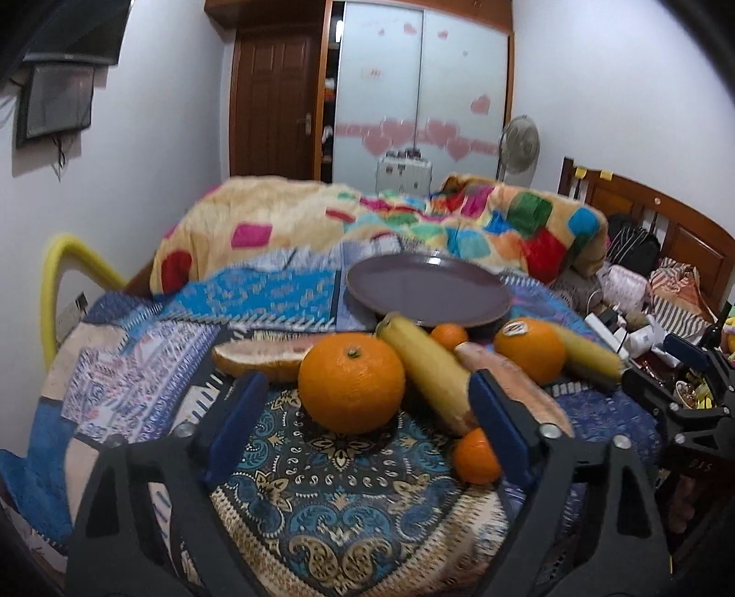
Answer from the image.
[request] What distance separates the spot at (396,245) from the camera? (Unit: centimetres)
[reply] 52.6 centimetres.
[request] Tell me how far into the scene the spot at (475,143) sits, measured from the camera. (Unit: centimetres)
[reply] 193.6 centimetres.
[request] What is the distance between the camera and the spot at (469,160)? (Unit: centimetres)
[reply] 200.2 centimetres.
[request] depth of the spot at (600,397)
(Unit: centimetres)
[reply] 18.0 centimetres.
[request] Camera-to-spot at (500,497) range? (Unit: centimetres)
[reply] 11.7 centimetres.
